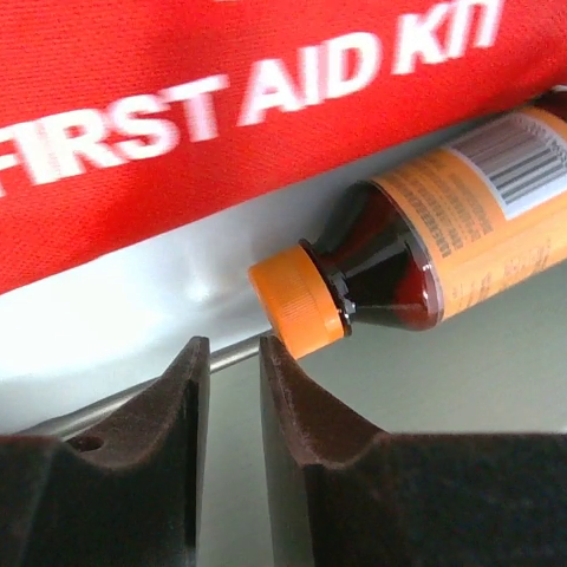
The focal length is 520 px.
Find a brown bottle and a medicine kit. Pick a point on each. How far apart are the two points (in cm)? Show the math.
Brown bottle: at (450, 225), depth ≈ 12.4 cm
Medicine kit: at (226, 154), depth ≈ 11.1 cm
Gap across the image ≈ 5.6 cm
Depth gap = 12.4 - 11.1 = 1.3 cm
Total distance = sqrt(gap across the image^2 + depth gap^2) = sqrt(5.6^2 + 1.3^2) = 5.7 cm
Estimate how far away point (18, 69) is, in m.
0.085
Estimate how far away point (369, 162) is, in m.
0.144
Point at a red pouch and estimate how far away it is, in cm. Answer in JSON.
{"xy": [83, 131], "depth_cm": 9.6}
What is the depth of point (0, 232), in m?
0.107
